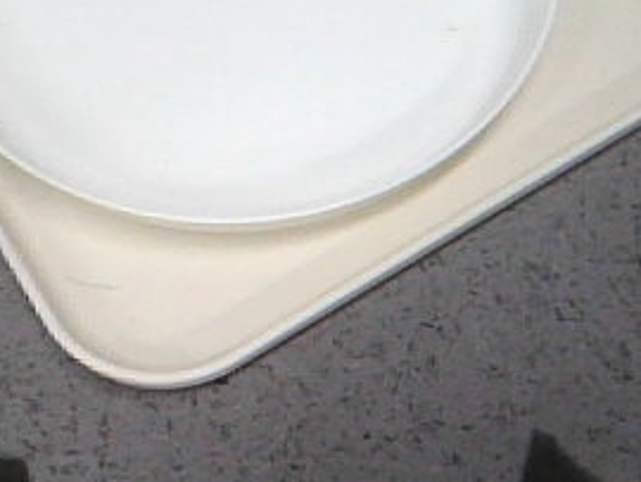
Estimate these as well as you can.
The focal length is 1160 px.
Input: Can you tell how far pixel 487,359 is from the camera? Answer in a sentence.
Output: The estimated depth of pixel 487,359 from the camera is 11.6 inches.
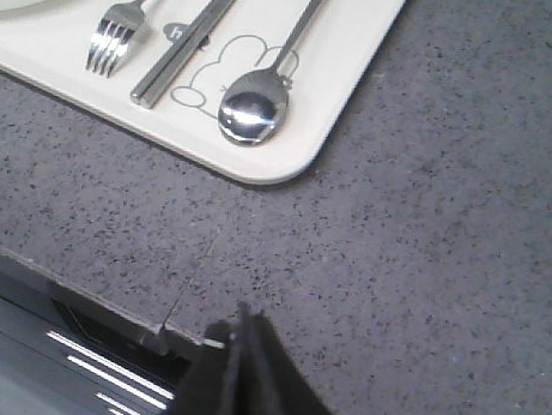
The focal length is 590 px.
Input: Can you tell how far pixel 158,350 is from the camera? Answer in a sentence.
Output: The estimated depth of pixel 158,350 from the camera is 11.4 inches.
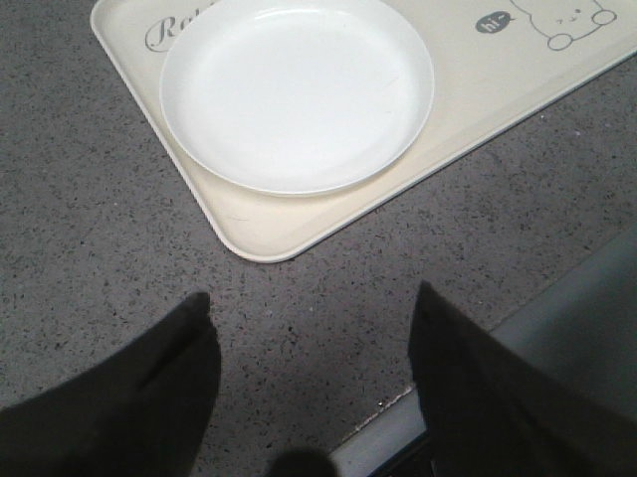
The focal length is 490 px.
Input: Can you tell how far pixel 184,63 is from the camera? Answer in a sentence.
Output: The estimated depth of pixel 184,63 from the camera is 13.6 inches.
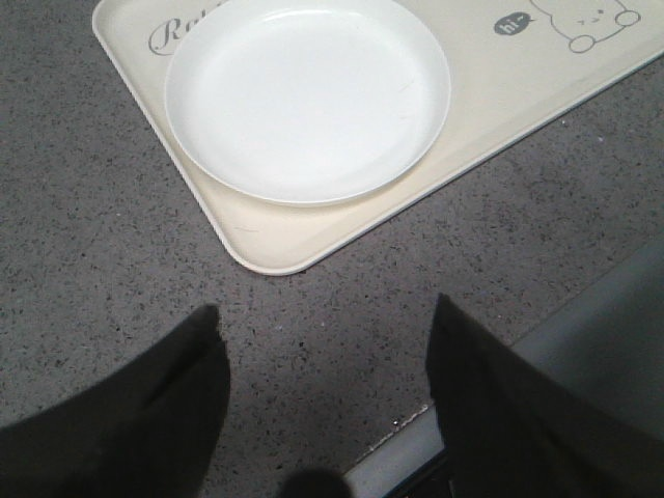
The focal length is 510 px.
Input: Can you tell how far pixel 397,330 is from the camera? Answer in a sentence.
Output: The estimated depth of pixel 397,330 from the camera is 10.9 inches.
